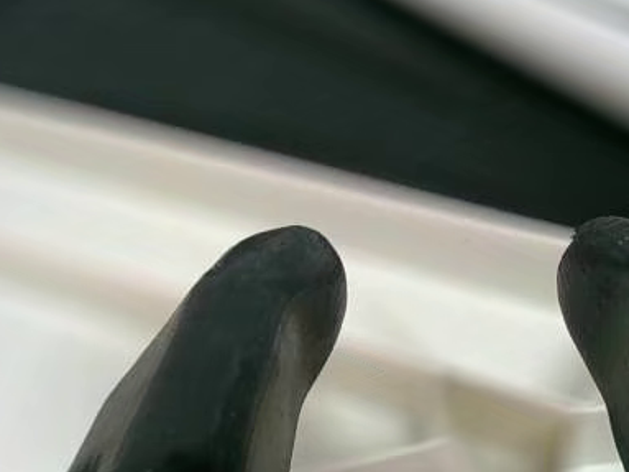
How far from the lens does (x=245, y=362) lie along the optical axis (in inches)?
2.57

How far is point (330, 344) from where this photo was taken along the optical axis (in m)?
0.098

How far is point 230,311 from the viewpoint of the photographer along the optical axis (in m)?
0.072

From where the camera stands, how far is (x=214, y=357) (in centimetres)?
6.5
